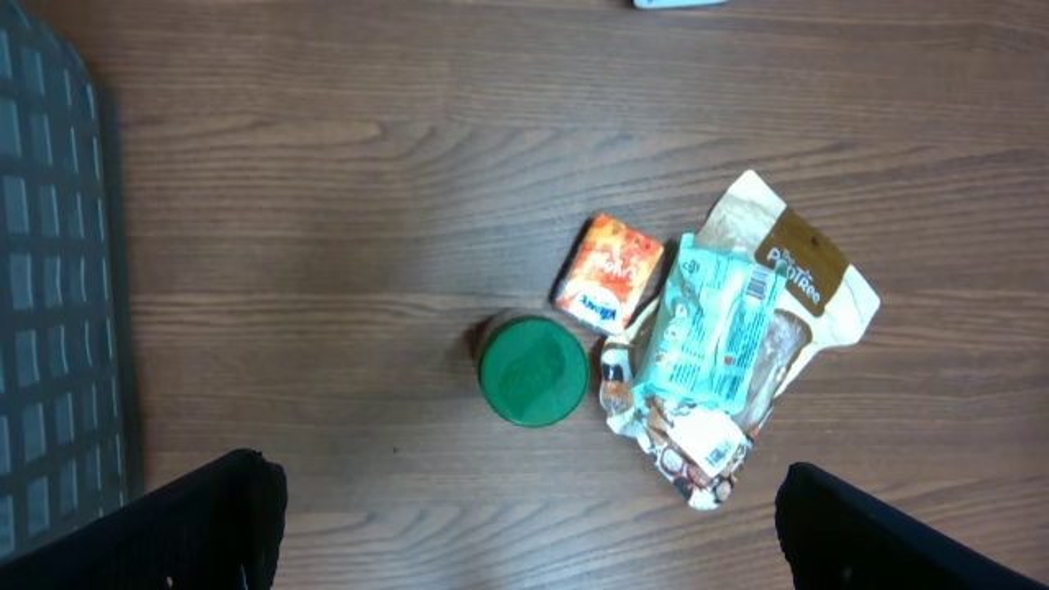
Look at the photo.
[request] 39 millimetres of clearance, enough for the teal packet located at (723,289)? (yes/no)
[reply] no
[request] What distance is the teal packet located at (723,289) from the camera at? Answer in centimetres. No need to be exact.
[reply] 37 centimetres
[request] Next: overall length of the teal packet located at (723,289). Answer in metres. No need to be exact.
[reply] 0.11 metres
